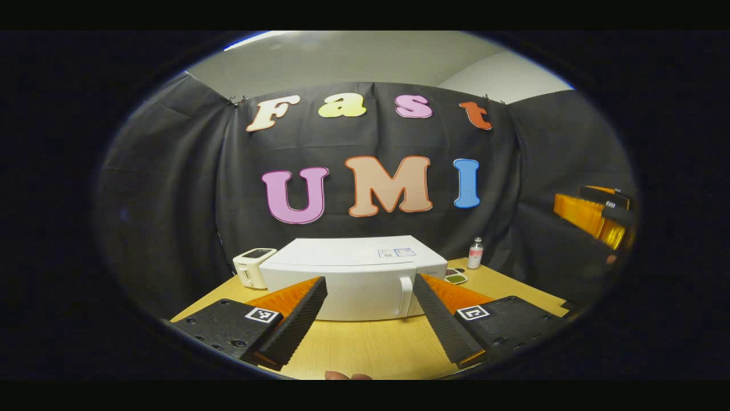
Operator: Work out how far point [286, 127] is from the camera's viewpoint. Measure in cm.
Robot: 69.5 cm
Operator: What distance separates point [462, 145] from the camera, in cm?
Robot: 71.5 cm
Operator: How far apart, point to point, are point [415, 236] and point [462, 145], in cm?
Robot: 53.1 cm
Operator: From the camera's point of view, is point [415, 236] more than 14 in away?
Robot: Yes
